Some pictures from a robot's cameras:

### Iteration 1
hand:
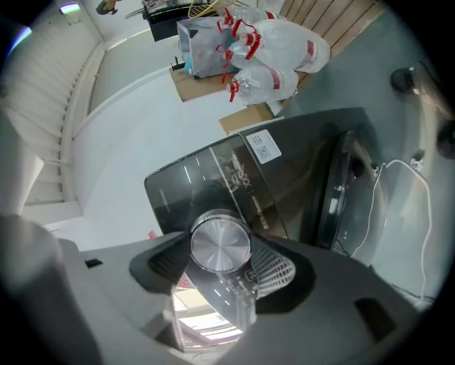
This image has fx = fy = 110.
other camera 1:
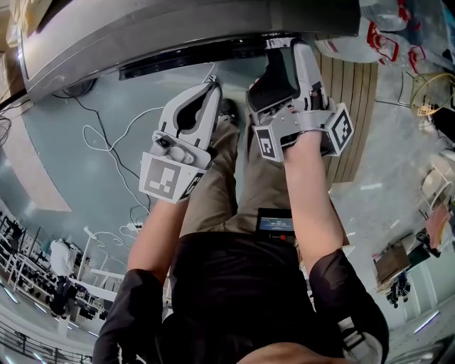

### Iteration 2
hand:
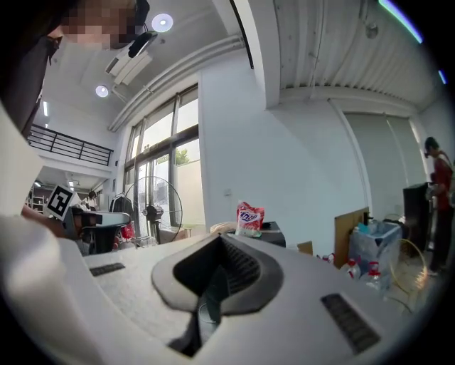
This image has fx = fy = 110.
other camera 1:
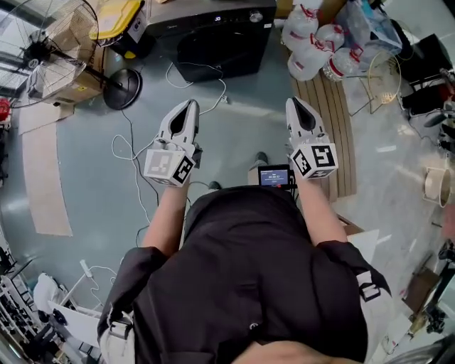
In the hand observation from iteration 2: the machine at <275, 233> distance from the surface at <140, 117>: 199.3in
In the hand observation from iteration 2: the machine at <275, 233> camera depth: 25.3in
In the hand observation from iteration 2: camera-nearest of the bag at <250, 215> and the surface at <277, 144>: The bag at <250, 215>
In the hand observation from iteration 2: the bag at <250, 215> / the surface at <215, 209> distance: 30.9in
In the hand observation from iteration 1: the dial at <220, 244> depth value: 3.6in
